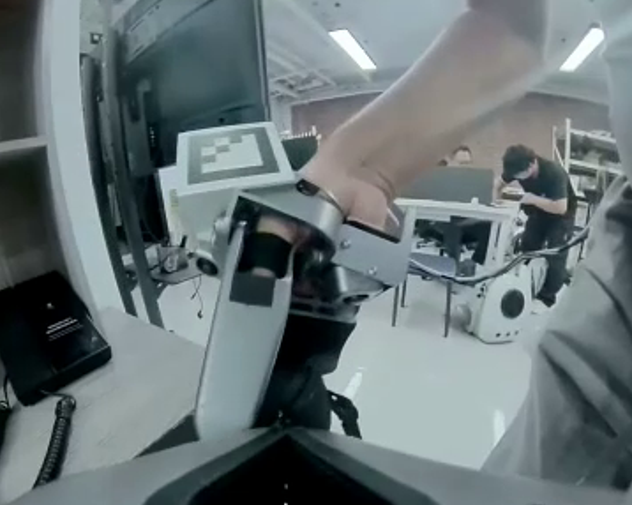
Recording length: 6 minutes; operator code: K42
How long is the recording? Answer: 6 minutes
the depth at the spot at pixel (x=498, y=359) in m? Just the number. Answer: 1.37
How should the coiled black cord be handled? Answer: Lift it gently without stretching or yanking it.
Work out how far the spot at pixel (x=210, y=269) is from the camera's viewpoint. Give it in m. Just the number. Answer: 0.18
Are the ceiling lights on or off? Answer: They are on.
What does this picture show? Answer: A person's hand is holding a metal and white device with a square-patterned marker on it, in a bright room where someone in dark clothes stands in the background.
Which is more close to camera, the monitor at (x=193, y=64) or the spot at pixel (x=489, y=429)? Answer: monitor at (x=193, y=64)
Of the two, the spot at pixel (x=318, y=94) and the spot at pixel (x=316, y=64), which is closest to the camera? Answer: spot at pixel (x=316, y=64)
